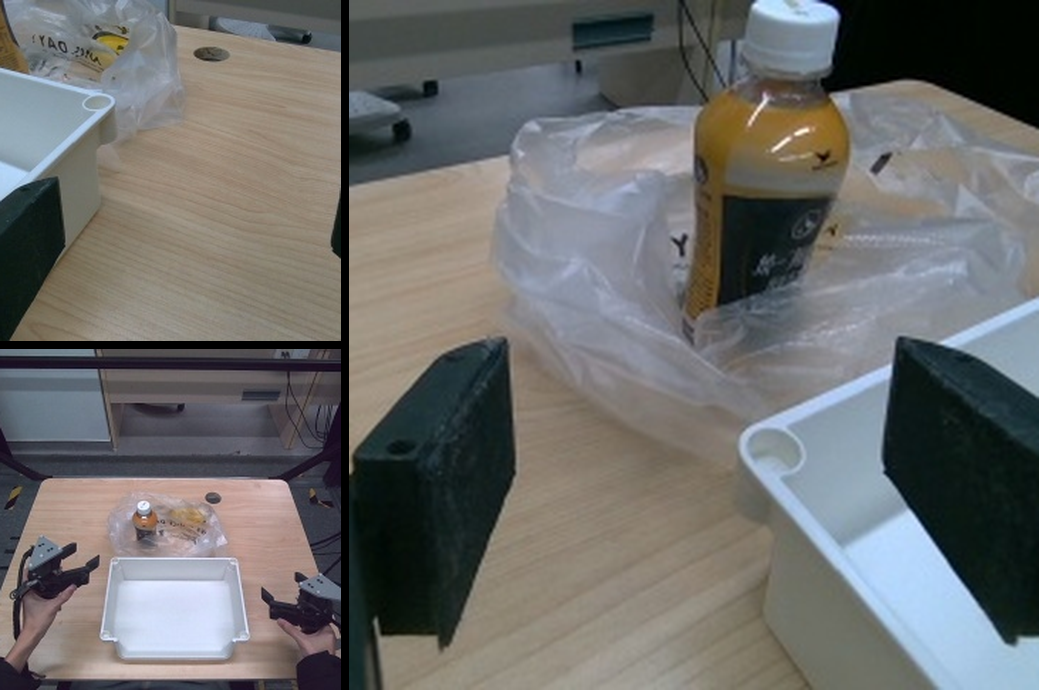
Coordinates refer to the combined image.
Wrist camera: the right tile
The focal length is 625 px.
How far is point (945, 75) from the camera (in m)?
1.457
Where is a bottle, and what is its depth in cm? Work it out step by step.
Position in the image: (767, 182)
Edges: (696, 158), (848, 168)
Size in pixels = √((848 − 696)² + (168 − 158)²) = 152 px
Physical size ≈ 5.4 cm
Depth = focal length × physical size / size in pixels = 625 × 5.4 / 152 = 22.2 cm
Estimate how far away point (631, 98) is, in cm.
194.6
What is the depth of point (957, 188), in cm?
35.6
